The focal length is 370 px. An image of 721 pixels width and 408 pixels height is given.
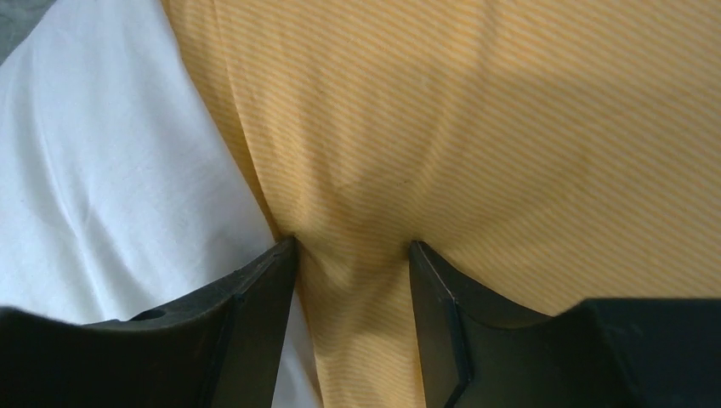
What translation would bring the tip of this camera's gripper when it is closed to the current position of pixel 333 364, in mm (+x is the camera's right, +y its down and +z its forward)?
(-8, 48, 3)

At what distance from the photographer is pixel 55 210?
0.148m

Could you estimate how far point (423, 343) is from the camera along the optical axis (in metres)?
0.105

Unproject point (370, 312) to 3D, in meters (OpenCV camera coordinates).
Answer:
(0.001, 0.043, 0.145)

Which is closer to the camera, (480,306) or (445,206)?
(480,306)

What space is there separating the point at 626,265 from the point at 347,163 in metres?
0.101

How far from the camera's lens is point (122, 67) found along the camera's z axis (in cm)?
13.4

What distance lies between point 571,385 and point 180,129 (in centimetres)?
13.9

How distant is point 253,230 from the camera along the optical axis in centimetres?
14.1

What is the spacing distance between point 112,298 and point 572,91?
181mm

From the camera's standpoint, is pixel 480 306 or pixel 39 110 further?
pixel 39 110

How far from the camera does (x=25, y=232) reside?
151 millimetres

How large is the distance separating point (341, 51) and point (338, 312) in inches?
3.77

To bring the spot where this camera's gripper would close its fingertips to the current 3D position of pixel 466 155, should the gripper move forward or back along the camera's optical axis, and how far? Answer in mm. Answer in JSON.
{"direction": "back", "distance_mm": 26}

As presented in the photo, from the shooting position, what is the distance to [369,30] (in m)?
0.122

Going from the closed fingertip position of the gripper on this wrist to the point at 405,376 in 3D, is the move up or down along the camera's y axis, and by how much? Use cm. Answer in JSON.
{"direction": "down", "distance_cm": 5.2}

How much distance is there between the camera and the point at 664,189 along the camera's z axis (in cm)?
11.7

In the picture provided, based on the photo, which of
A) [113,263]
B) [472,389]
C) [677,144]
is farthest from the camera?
[113,263]

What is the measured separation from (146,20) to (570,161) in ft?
0.510

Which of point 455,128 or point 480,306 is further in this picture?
point 455,128

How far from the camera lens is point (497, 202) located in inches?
4.98

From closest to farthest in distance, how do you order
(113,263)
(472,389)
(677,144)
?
1. (472,389)
2. (677,144)
3. (113,263)

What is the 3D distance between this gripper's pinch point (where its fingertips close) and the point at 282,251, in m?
0.033

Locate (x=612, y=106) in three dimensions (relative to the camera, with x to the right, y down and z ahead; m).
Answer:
(0.077, -0.030, 0.115)

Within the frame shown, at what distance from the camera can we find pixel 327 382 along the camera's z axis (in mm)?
155

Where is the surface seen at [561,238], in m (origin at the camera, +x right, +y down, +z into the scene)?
(0.067, 0.012, 0.126)

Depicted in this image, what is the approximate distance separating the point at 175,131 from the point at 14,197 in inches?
3.16
